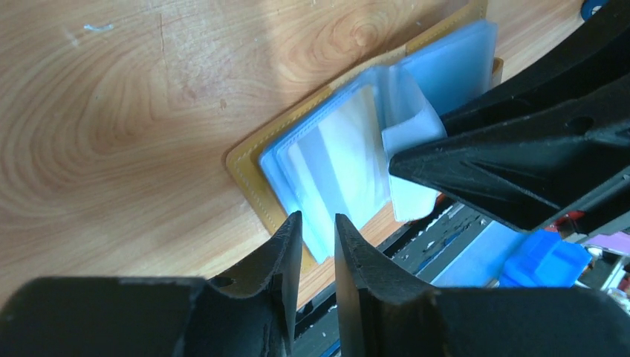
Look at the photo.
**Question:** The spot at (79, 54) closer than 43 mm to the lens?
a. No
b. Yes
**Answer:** a. No

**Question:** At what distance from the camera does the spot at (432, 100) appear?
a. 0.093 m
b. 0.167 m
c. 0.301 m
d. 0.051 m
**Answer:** b. 0.167 m

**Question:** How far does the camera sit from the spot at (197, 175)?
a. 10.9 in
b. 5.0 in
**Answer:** b. 5.0 in

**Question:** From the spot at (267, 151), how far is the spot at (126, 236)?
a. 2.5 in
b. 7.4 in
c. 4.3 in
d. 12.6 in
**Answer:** a. 2.5 in

